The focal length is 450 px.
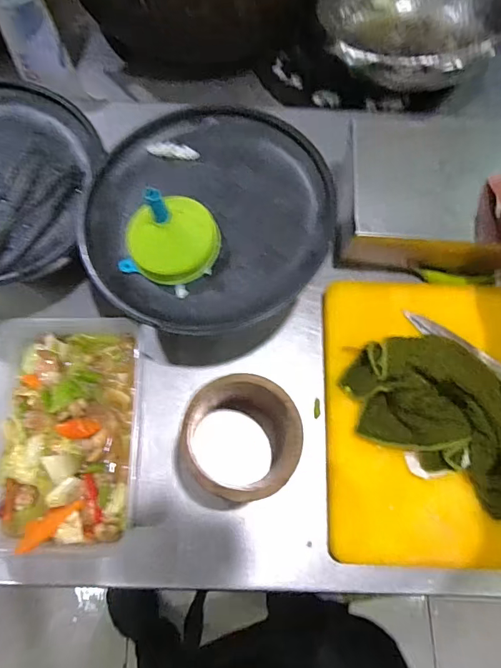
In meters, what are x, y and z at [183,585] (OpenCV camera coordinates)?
(-0.067, 0.252, 0.449)

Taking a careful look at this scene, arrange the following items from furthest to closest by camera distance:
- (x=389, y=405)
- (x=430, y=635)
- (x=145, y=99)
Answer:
(x=430, y=635) → (x=145, y=99) → (x=389, y=405)

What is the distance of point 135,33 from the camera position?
71.6cm

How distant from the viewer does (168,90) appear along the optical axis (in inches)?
29.84

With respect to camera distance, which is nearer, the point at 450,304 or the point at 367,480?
the point at 367,480

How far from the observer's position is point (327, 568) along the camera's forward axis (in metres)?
0.461

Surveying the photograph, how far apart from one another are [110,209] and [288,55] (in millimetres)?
486

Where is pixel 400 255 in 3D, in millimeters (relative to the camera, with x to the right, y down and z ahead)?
(176, -92, 543)

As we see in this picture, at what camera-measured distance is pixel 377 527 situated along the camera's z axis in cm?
45.5

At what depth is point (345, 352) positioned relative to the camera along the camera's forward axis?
1.668ft

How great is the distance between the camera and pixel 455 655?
1219 millimetres

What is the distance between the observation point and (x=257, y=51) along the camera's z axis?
734 millimetres

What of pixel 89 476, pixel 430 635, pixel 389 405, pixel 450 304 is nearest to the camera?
pixel 89 476

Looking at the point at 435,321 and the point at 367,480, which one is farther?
the point at 435,321

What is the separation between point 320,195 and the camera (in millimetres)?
437

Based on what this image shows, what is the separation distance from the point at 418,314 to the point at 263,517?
0.933 ft

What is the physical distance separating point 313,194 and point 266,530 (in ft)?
1.127

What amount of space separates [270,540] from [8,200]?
452mm

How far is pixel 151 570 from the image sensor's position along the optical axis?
1.480 ft

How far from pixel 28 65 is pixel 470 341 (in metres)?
0.671

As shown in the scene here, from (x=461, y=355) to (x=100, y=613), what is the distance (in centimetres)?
124.5

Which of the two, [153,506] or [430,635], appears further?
[430,635]

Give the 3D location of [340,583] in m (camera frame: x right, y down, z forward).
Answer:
(0.090, 0.252, 0.458)
